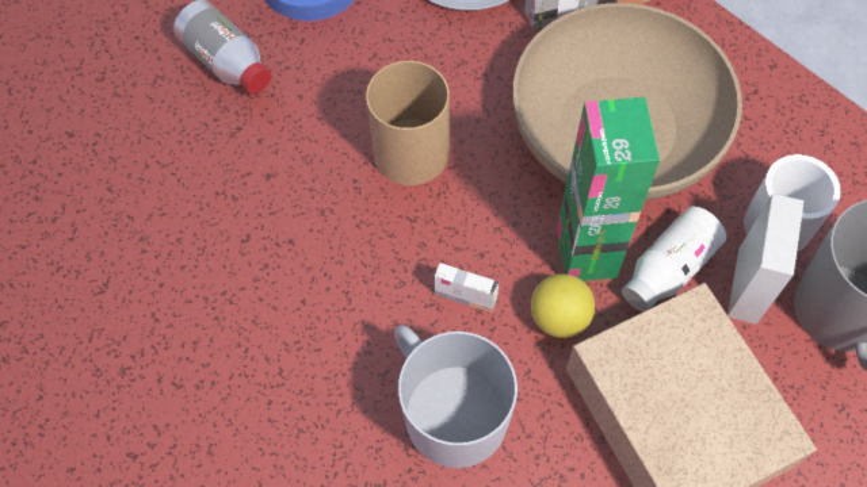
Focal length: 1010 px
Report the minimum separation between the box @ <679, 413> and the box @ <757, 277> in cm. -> 2.6
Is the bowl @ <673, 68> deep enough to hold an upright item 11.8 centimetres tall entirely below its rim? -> No
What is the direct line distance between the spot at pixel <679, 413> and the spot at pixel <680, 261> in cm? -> 14.7
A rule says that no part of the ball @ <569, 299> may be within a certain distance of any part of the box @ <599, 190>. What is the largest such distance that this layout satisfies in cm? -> 0.7
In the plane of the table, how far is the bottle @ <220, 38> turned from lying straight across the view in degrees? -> 46
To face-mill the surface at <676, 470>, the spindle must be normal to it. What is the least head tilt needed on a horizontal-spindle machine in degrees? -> 90
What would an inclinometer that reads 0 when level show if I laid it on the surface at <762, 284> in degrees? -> 90
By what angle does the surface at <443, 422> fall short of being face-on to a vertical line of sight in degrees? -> 0
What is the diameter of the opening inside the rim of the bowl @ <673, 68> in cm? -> 20.8
